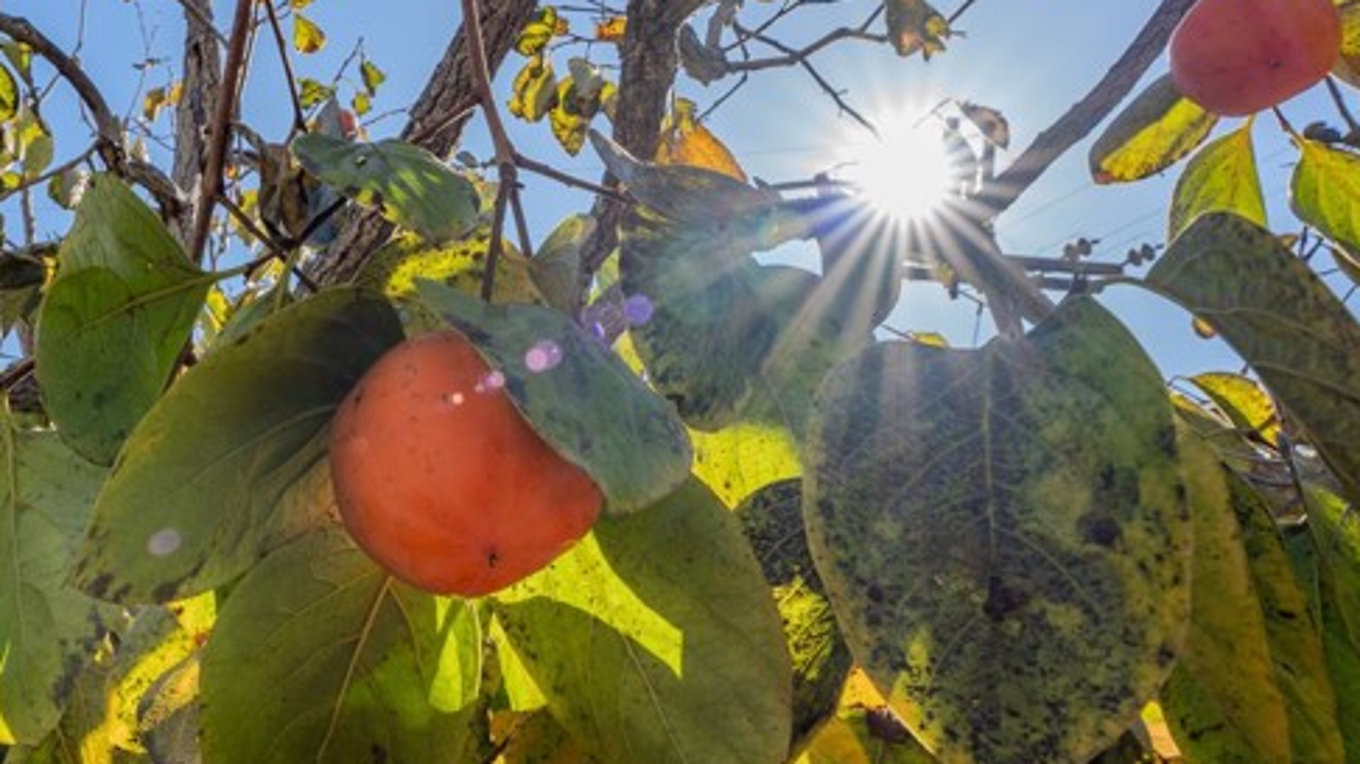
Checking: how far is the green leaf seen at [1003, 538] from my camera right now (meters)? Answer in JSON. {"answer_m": 0.43}
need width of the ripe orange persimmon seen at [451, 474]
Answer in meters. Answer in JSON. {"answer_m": 0.08}
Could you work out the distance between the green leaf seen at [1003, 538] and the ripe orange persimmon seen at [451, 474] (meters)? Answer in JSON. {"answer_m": 0.15}
